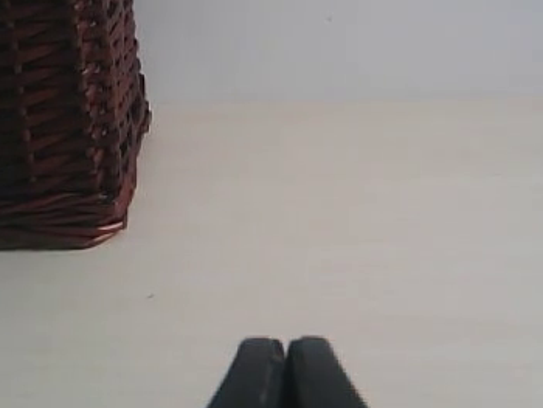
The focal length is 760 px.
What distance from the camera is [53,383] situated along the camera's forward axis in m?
0.393

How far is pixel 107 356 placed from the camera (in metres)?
0.409

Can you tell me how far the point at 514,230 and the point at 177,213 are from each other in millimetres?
231

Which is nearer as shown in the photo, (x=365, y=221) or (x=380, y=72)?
(x=365, y=221)

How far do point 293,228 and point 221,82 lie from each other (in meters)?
0.237

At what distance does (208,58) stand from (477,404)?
0.417m

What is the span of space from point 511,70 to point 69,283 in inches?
17.99

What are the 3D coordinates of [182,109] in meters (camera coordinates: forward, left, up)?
(0.692, 0.081, 0.086)

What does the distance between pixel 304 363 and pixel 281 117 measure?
0.582 meters

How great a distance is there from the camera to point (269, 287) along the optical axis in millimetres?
461

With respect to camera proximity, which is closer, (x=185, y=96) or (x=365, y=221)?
(x=365, y=221)

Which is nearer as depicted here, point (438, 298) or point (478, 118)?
point (438, 298)

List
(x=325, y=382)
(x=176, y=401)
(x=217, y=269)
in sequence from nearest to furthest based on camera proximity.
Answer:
1. (x=325, y=382)
2. (x=176, y=401)
3. (x=217, y=269)

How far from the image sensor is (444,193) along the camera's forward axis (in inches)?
22.23

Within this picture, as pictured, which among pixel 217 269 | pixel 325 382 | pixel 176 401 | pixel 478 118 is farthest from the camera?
pixel 478 118

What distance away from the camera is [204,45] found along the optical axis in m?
0.686

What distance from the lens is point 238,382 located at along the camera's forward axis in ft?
0.327

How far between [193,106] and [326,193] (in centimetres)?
19.8

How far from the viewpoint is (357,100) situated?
0.716m

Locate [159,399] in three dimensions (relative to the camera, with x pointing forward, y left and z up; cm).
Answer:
(38.5, 5.6, -9.7)

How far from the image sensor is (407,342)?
42.2 centimetres

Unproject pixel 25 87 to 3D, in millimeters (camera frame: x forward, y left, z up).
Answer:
(454, 146, 69)

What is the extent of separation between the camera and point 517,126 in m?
0.666
